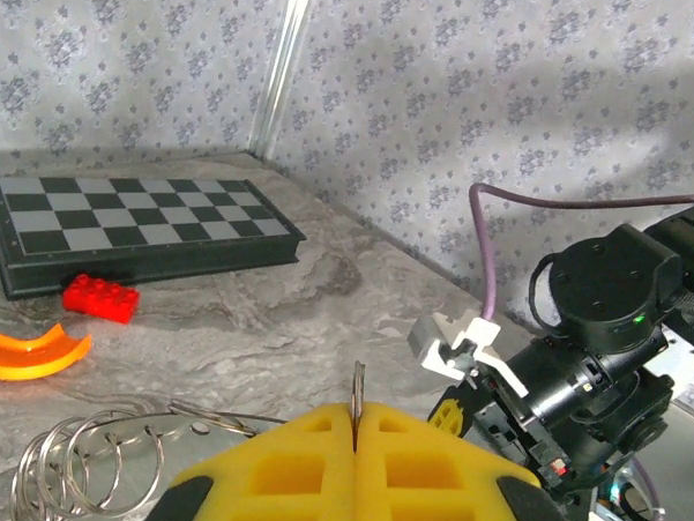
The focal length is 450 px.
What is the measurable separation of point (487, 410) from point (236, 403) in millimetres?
232

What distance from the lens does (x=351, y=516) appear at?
0.056m

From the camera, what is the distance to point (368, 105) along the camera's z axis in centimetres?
88.0

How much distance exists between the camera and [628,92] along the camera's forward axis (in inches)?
25.93

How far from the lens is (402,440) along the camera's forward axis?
2.88 inches

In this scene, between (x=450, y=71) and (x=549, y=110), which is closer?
(x=549, y=110)

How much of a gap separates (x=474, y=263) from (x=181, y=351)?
57.0cm

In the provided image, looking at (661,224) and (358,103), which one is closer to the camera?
(661,224)

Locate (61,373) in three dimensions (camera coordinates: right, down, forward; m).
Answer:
(-0.247, 0.098, 0.389)

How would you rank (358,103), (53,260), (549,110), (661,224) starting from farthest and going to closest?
1. (358,103)
2. (549,110)
3. (53,260)
4. (661,224)

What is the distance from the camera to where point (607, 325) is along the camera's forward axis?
0.856 ft

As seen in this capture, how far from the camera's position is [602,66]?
0.666m

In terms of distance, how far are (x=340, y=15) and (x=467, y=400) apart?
0.780 metres

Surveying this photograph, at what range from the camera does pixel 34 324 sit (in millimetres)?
421

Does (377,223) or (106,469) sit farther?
(377,223)

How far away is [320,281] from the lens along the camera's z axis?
649 mm

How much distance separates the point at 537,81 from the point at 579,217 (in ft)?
0.749

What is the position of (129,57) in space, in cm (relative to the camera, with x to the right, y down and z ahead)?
(-33.2, -31.1, 68.6)

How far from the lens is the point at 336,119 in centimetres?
92.5

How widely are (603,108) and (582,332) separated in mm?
544

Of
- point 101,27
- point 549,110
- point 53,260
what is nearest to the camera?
point 53,260

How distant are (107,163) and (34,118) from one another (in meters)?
0.138

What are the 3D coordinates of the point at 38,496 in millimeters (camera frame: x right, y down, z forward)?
(-213, 163, 309)
